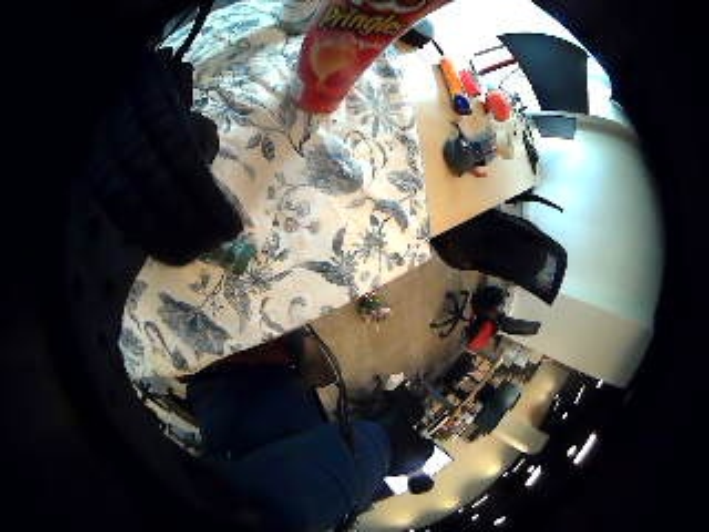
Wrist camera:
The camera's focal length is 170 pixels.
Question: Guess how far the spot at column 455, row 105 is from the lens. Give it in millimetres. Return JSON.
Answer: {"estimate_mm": 298}

